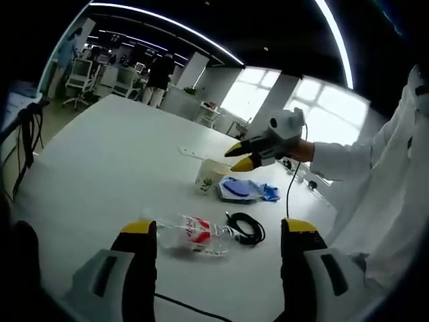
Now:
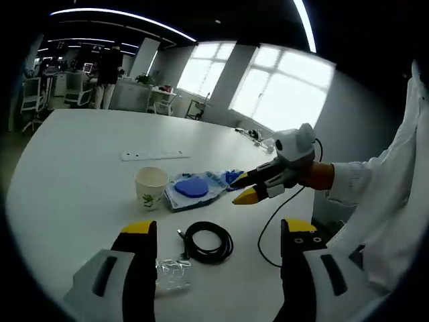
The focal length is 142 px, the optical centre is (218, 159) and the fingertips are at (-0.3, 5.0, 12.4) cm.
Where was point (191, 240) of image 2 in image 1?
[235, 222]
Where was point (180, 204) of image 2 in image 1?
[228, 197]
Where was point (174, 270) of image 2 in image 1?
[226, 233]
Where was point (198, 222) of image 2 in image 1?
[240, 213]
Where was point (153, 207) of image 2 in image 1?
[207, 192]
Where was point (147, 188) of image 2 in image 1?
[212, 173]
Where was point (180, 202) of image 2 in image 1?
[227, 195]
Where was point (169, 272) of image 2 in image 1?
[222, 234]
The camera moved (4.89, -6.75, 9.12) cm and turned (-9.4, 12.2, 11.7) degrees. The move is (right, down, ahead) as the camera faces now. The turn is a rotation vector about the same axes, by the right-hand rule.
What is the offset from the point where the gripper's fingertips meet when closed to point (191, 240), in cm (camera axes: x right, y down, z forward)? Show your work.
In image 1: (235, 222)
Lens distortion: too large to triangulate
Depth by eye ≈ 24.2 cm
Right of the camera ≈ -5.4 cm
Down from the camera ≈ 15.8 cm
Offset = (right, down, depth) - fingertips = (-5.4, 15.8, 24.2) - (-0.3, 5.0, 12.4) = (-5.1, 10.8, 11.8) cm
Between the fingers? no
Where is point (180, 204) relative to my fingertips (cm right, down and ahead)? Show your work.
In image 1: (228, 197)
Lens distortion: too large to triangulate
Depth by eye ≈ 32.4 cm
Right of the camera ≈ -9.3 cm
Down from the camera ≈ 11.0 cm
Offset = (right, down, depth) - fingertips = (-9.3, 11.0, 32.4) - (-0.3, 5.0, 12.4) = (-9.0, 6.0, 20.0) cm
Between the fingers? no
